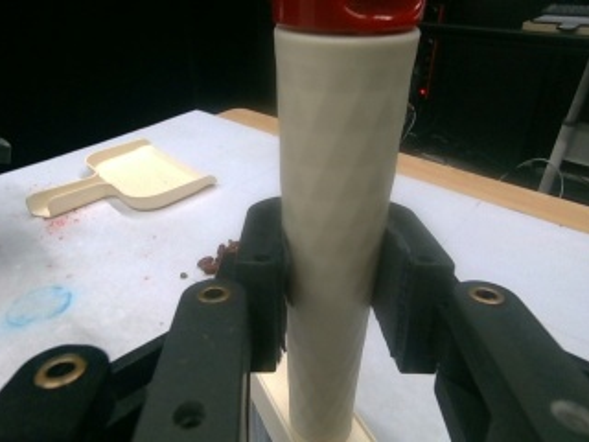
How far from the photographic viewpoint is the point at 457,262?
1.187ft

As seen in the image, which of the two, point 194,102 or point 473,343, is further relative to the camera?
point 194,102

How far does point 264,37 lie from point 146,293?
4.498 ft

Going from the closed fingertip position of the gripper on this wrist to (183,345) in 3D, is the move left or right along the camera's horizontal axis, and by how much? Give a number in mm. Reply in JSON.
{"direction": "left", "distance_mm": 25}

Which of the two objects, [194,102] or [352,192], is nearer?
[352,192]

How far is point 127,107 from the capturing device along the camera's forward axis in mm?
1273

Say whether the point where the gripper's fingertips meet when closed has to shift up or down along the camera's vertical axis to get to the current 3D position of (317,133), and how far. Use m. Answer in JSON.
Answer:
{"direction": "up", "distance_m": 0.024}

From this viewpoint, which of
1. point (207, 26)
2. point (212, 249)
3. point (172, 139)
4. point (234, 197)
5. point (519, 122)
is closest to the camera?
point (212, 249)

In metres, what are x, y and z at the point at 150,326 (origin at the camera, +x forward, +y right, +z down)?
(0.305, -0.111, 0.081)

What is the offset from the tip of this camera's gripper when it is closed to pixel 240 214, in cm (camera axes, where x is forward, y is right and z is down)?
(32.2, -6.8, -1.5)

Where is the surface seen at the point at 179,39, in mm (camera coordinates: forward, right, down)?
(1341, -388, -611)

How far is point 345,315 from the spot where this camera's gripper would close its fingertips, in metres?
0.02

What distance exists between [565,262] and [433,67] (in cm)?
177.3

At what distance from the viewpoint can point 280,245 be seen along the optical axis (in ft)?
0.27

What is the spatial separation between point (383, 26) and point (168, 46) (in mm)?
1439

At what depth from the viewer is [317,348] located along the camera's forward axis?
100 mm

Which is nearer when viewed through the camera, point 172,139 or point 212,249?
point 212,249

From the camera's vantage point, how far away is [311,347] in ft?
0.33

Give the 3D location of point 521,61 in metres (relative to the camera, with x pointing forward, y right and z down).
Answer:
(1.530, 0.874, -0.612)

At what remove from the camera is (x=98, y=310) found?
319mm

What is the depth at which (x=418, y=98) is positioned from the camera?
195.0cm

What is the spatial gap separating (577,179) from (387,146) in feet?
6.08

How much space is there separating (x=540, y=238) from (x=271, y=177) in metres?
0.30

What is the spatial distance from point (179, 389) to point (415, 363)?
0.05 metres

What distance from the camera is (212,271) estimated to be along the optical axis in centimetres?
35.5

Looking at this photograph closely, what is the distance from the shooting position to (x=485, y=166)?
1.83 meters

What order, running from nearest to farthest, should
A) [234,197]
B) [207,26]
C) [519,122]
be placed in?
[234,197], [207,26], [519,122]
